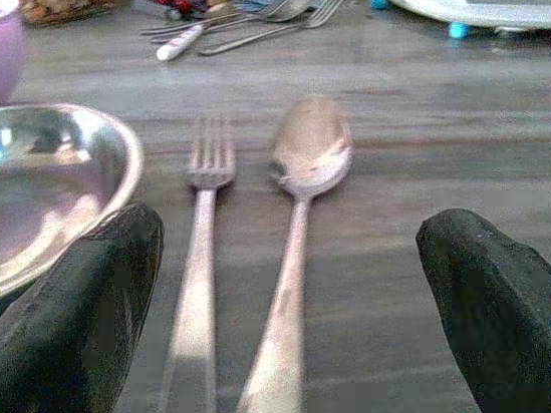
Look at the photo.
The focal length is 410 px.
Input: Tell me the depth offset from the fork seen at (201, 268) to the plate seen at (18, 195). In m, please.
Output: Around 0.030 m
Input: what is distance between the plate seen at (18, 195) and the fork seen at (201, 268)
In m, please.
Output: Around 0.095 m
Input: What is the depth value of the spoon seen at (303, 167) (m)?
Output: Around 0.185 m
